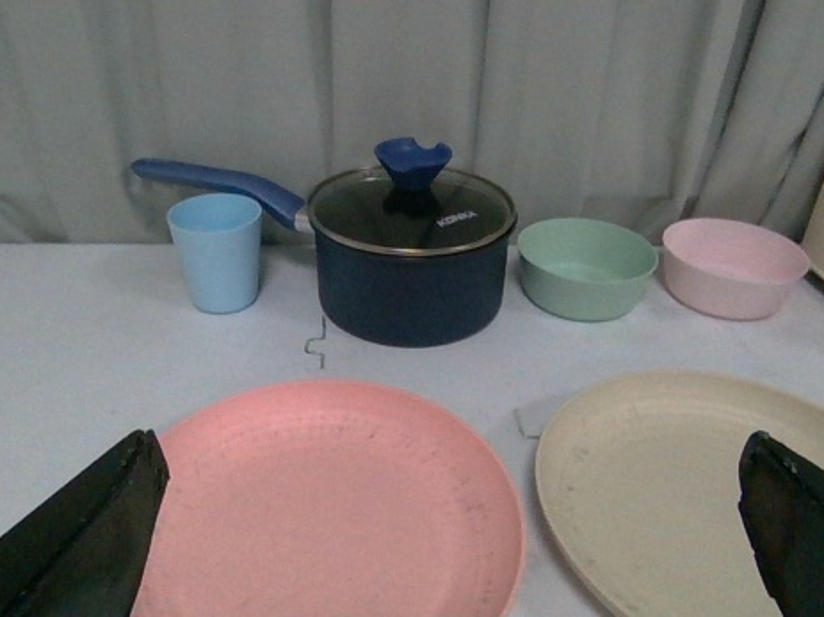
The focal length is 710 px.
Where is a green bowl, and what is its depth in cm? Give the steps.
Position in the image: (588, 260)
Opposite edges: (522, 270), (654, 270)
Size in the image = 654 − 522 = 132 px
Real size ≈ 11.2 cm
Distance from the camera = focal length × real size / size in the image = 710 × 11.2 / 132 = 60.2 cm
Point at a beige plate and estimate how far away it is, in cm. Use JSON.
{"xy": [639, 456], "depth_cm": 44.7}
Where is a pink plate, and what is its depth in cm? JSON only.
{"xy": [339, 557], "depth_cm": 39.4}
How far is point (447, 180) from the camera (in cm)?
60.3
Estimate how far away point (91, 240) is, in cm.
69.8
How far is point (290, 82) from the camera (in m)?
0.598
